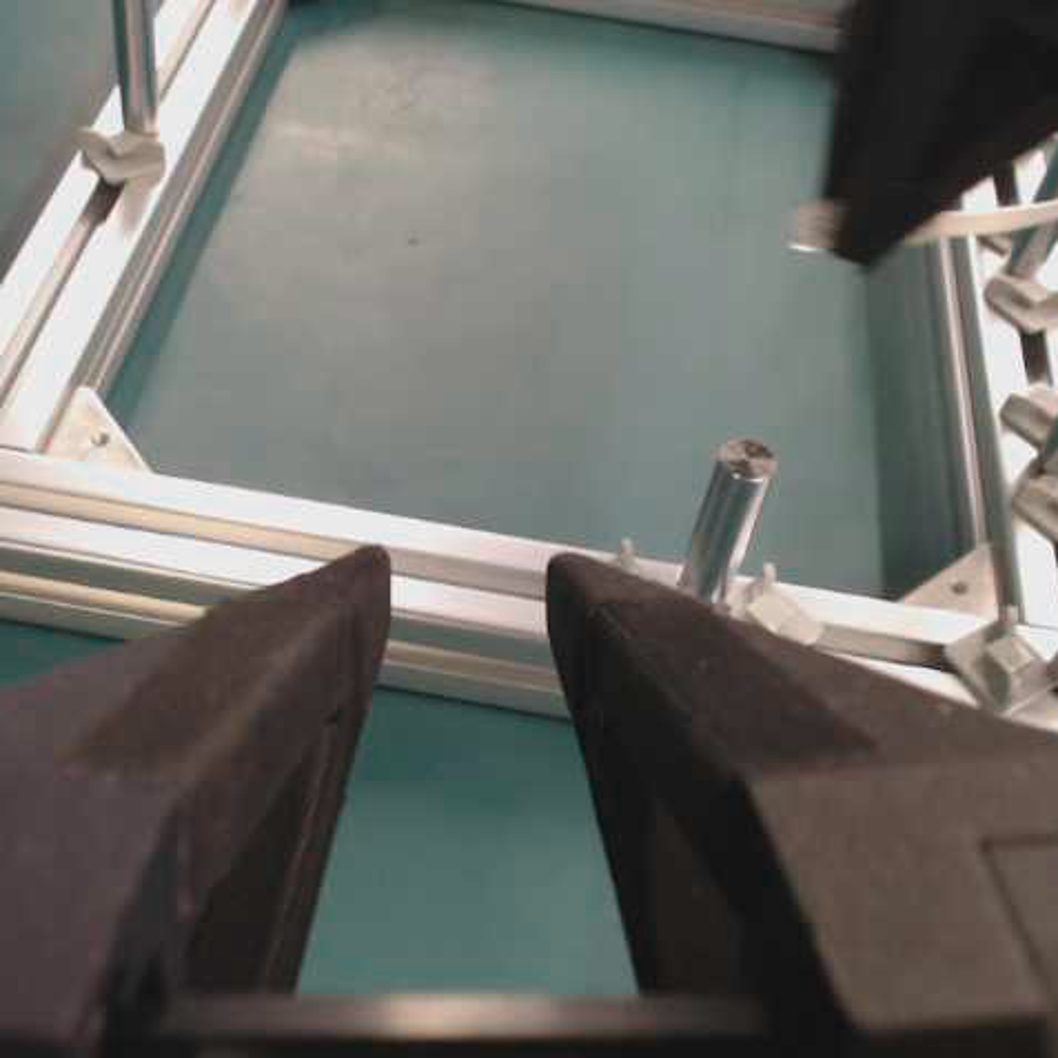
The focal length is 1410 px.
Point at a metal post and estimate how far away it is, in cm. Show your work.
Location: (746, 464)
Edges: (700, 510), (753, 528)
Size in the image = sqrt((753 - 700)^2 + (528 - 510)^2) = 56 px
Physical size: about 1.2 cm
Distance from the camera = focal length * physical size / size in the image = 1410 * 1.2 / 56 = 30.2 cm
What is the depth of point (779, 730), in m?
0.09
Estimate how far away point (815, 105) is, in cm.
53.2
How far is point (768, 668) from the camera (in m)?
0.10
